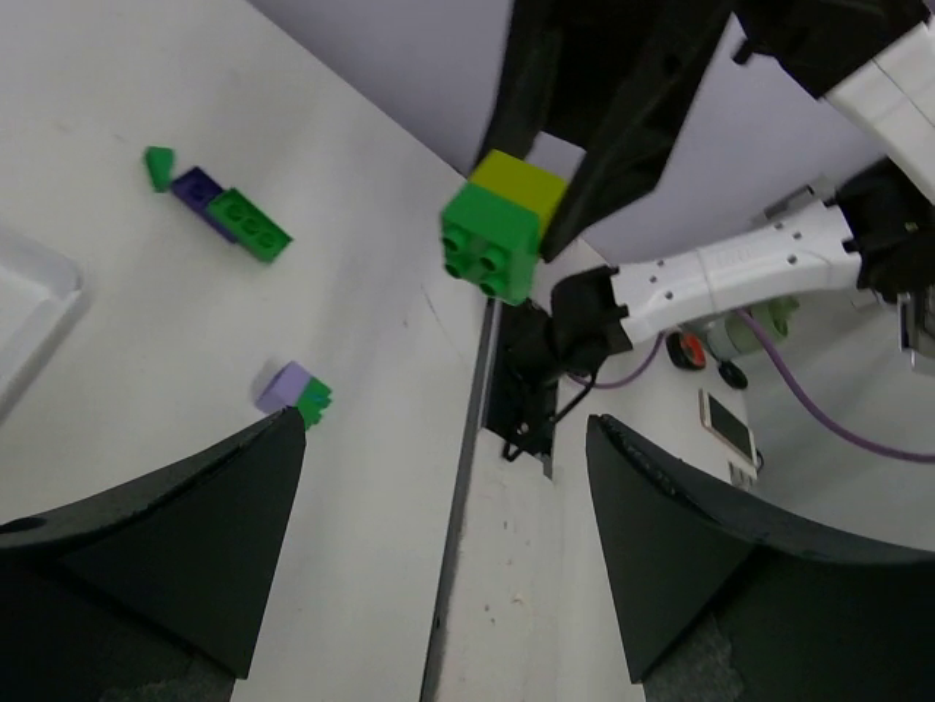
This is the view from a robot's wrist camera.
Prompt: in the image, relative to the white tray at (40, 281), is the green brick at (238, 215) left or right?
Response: Right

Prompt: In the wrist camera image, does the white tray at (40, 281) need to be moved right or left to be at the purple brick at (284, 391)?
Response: Right

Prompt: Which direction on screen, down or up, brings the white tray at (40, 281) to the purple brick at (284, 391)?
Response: Down

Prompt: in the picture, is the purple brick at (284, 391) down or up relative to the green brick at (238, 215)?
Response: Down

